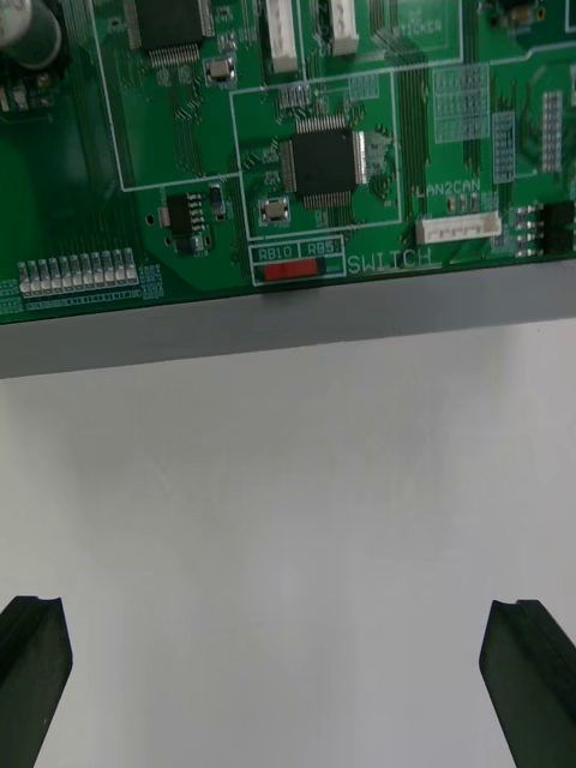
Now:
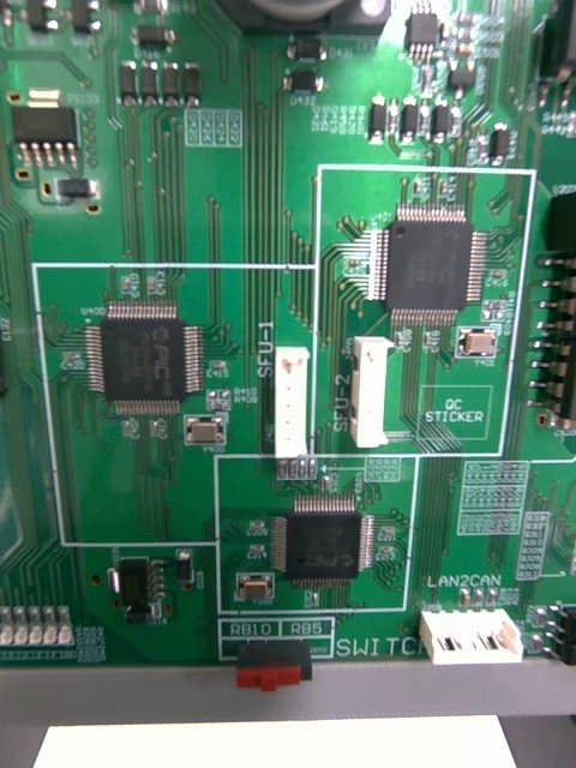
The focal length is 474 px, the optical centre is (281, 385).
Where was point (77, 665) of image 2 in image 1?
[143, 303]
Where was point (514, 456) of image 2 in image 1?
[474, 60]
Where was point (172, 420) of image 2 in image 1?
[194, 65]
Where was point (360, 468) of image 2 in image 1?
[345, 88]
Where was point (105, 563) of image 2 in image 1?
[155, 203]
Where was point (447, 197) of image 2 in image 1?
out of view
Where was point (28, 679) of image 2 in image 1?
[107, 322]
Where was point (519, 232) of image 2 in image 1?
out of view
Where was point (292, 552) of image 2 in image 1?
[299, 170]
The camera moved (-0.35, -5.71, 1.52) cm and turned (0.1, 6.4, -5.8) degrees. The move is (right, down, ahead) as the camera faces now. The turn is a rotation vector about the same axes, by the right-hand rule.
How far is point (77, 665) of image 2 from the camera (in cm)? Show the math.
Same point in image 1: (143, 303)
Lens distortion: small
Without the rotation = (143, 303) rotated by (-0.1, -6.4, 5.8) degrees = (93, 284)
Shift in y = 284 - 665 = -381 px
Pixels from centre = 284 - 385 = -101 px
Depth = (focal length · move down - pixels from centre · move ahead) / shift = (474 · (-5.71) - (-101) · 1.52) / (-381) = (-2706.54 - (-153.52)) / (-381) = -2553.02 / (-381) = 6.7 cm
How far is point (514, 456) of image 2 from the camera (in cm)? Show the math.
Same point in image 1: (474, 60)
Lens distortion: too large to triangulate
Depth ≈ 6.1 cm
